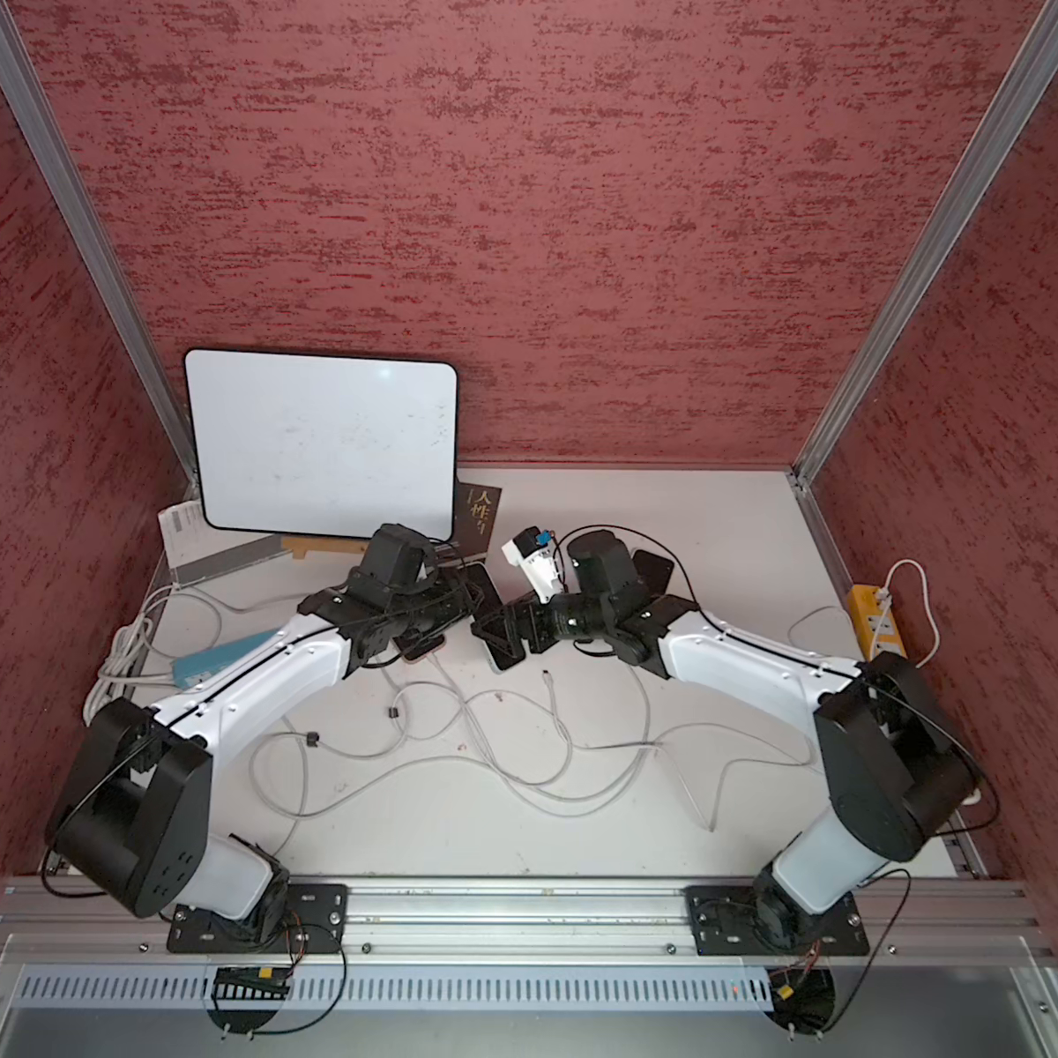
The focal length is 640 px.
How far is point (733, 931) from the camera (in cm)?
74.3
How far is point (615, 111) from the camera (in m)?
0.793
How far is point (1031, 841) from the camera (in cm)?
76.7
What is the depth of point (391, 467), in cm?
99.9
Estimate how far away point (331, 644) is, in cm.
58.1
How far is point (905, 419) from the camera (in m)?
0.999
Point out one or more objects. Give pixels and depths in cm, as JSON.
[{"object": "dark book chinese title", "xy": [477, 503], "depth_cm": 116.0}, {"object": "wooden board stand", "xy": [300, 547], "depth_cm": 109.1}, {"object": "aluminium base rail", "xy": [589, 926], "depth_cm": 76.5}, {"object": "white board black frame", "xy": [286, 443], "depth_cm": 100.7}, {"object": "grey flat box", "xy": [198, 555], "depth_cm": 108.8}]
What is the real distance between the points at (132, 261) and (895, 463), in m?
1.225
